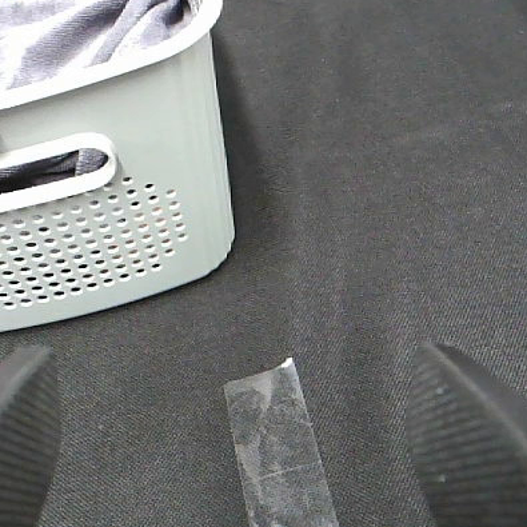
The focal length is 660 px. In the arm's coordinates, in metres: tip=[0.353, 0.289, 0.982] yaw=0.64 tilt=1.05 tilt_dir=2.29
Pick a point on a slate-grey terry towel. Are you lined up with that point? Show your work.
Slate-grey terry towel: at (35, 34)
Going straight down, the gripper lands: below the picture
Error right in the picture ≈ -0.146 m
Error up in the picture ≈ 0.320 m
Picture right, in the arm's axes = (cos(yaw), sin(yaw)) = (cos(0.64), sin(0.64)) = (0.802, 0.597)
Picture up, in the arm's axes = (-sin(yaw), cos(yaw)) = (-0.597, 0.802)
Move = error right × picture right + error up × picture up = -0.146 × (0.802, 0.597) + 0.320 × (-0.597, 0.802) = (-0.308, 0.169) m
Goal = tip + move = (0.353, 0.289) + (-0.308, 0.169) = (0.045, 0.458) m
Distance to move = √((-0.308)² + 0.169²) = 0.351 m
Lined up (within 0.02 m)? 0.351 ≥ 0.02, so no
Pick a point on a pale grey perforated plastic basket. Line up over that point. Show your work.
Pale grey perforated plastic basket: at (50, 250)
Going straight down, the gripper lands: below the picture
Error right in the picture ≈ -0.117 m
Error up in the picture ≈ 0.162 m
Picture right, in the arm's axes = (cos(yaw), sin(yaw)) = (cos(0.64), sin(0.64)) = (0.802, 0.597)
Picture up, in the arm's axes = (-sin(yaw), cos(yaw)) = (-0.597, 0.802)
Move = error right × picture right + error up × picture up = -0.117 × (0.802, 0.597) + 0.162 × (-0.597, 0.802) = (-0.191, 0.060) m
Goal = tip + move = (0.353, 0.289) + (-0.191, 0.060) = (0.162, 0.349) m
Distance to move = √((-0.191)² + 0.060²) = 0.200 m
Lined up before the move (within 0.02 m)? 0.200 ≥ 0.02, so no
